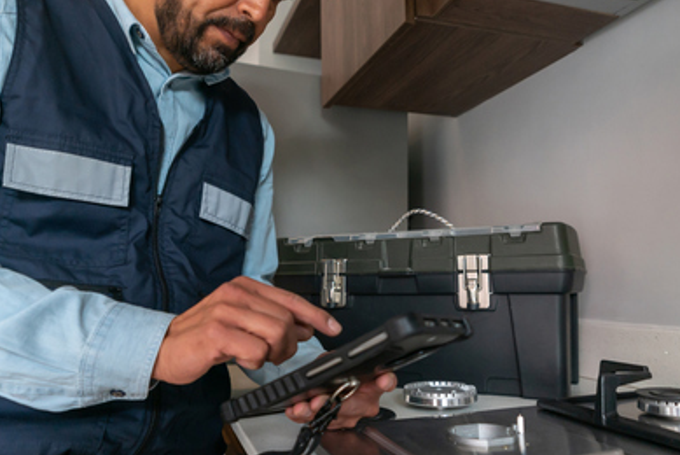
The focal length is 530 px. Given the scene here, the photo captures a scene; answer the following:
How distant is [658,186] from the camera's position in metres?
0.88

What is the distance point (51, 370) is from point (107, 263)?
213 millimetres

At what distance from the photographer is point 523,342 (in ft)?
2.88

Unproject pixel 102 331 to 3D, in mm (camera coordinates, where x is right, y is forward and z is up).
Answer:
(-247, 564, -107)

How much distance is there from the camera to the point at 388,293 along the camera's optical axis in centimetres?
104

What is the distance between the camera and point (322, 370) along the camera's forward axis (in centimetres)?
48

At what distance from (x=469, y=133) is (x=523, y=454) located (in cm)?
114

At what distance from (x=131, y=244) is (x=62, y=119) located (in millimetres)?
193

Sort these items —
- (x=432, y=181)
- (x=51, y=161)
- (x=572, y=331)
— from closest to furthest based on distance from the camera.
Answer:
(x=51, y=161), (x=572, y=331), (x=432, y=181)

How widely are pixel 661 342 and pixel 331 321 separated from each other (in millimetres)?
576

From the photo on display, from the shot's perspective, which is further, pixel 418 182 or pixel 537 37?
pixel 418 182

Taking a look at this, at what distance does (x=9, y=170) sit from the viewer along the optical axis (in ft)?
2.28

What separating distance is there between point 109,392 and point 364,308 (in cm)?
57

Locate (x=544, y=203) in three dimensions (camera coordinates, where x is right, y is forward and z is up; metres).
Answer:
(0.46, 1.18, 0.06)

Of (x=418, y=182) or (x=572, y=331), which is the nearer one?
(x=572, y=331)

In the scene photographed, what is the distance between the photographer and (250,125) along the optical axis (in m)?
1.05

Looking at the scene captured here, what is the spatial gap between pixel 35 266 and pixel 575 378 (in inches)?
33.4

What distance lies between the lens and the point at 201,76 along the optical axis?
92 centimetres

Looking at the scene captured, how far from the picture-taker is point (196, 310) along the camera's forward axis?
582 millimetres

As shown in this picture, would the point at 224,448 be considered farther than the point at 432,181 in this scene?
No

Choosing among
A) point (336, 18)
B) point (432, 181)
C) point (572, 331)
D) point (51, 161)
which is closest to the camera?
point (51, 161)

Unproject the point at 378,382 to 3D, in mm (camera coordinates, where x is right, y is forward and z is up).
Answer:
(46, 630, -181)

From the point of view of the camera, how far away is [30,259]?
70 centimetres
